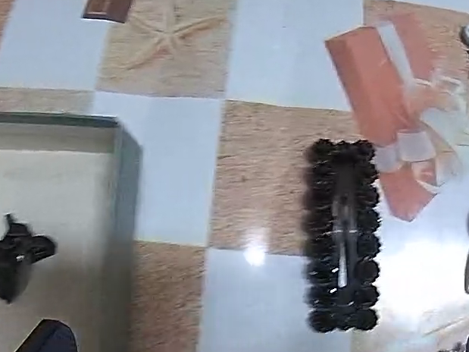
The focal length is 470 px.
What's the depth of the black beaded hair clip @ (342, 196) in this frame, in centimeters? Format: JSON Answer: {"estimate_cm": 19.3}
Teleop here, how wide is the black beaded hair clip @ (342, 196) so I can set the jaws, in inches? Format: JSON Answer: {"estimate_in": 1.1}
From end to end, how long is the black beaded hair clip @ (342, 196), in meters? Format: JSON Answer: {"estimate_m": 0.078}
